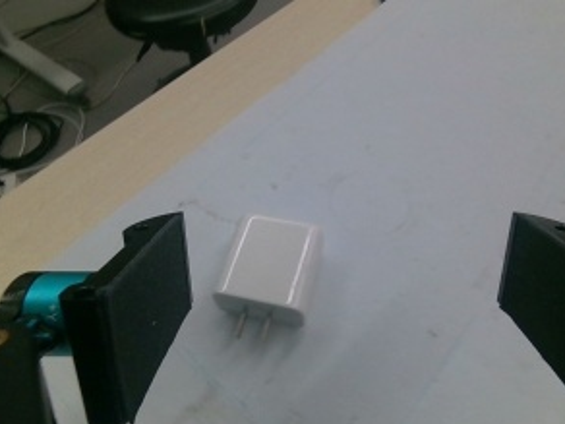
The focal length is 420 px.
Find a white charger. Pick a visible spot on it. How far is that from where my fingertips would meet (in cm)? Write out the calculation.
Where the fingertips would meet: at (343, 260), depth ~ 11.4 cm
White charger: at (269, 275), depth ~ 20.7 cm
Ahead = object depth - fingertip depth = 20.7 - 11.4 = 9.3 cm
Right of the fingertips ~ -2.8 cm
Down from the fingertips ~ 1.4 cm
Total distance = sqrt(ahead**2 + right**2 + down**2) = sqrt(9.3**2 + (-2.8)**2 + 1.4**2) = 9.8 cm
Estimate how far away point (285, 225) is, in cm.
22.3
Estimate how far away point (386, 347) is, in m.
0.214
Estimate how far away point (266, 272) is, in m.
0.209
